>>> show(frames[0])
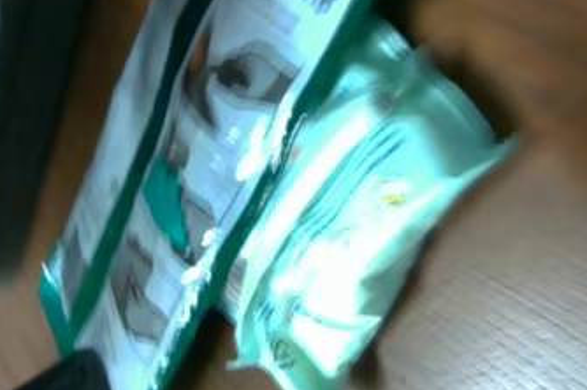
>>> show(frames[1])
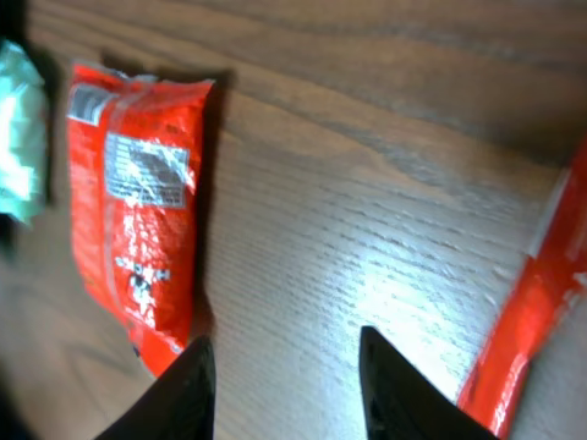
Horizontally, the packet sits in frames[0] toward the right.
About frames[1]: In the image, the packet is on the left.
